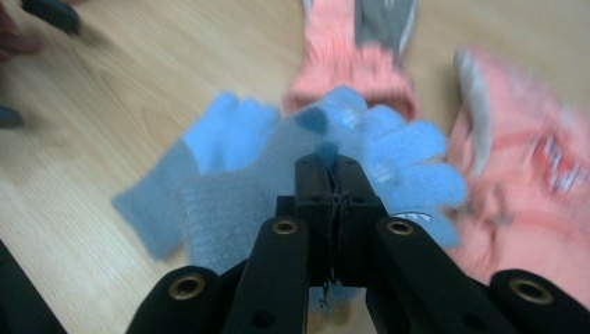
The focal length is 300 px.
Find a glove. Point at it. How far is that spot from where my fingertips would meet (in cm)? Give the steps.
Where the fingertips would meet: pixel (318, 184), depth ≈ 11.2 cm
Glove: pixel (217, 148), depth ≈ 22.5 cm
Forward = object depth - fingertip depth = 22.5 - 11.2 = 11.3 cm
Right of the fingertips ≈ -6.6 cm
Down from the fingertips ≈ -2.0 cm
Total distance = √(forward² + right² + down²) = √(11.3² + (-6.6)² + (-2.0)²) = 13.2 cm
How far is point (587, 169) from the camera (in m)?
0.187
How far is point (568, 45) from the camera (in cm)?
30.0
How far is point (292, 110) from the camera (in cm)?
22.3
